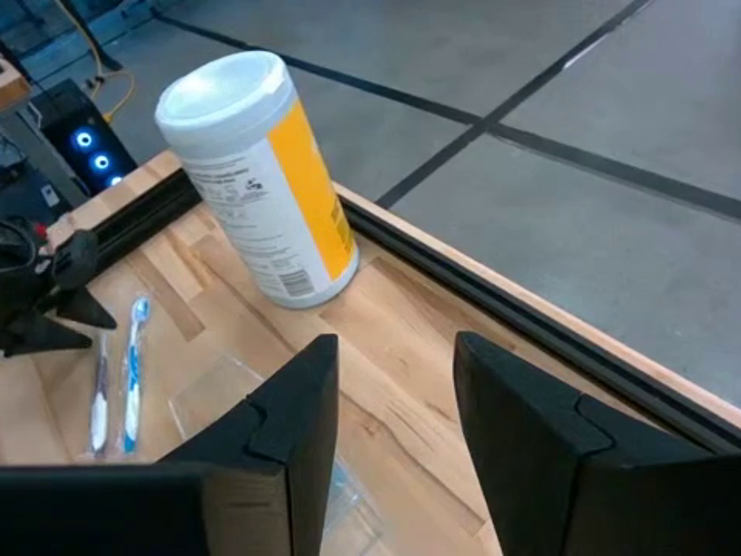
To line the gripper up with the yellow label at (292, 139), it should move 6 cm to the left and 2 cm up.
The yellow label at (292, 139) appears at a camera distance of 38 cm.
